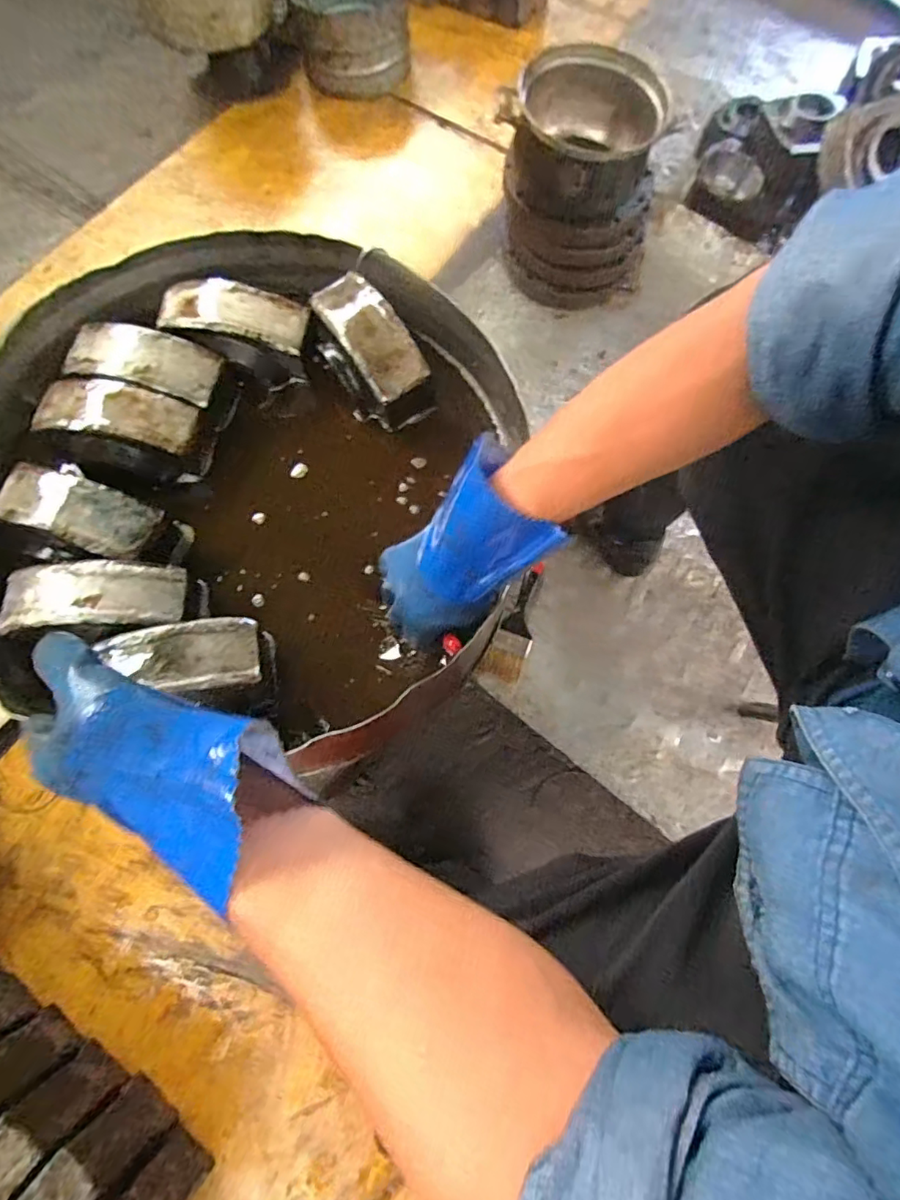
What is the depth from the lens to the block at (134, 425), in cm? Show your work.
Opposite edges: (37, 406), (210, 460)
Actual size parallel to the image plane ≈ 19.0 cm
Size in pixels = sqrt((210 - 37)^2 + (460 - 406)^2) = 181 px
Focal length ≈ 540 px
Depth = focal length * actual size / size in pixels = 540 * 19.0 / 181 = 56.7 cm
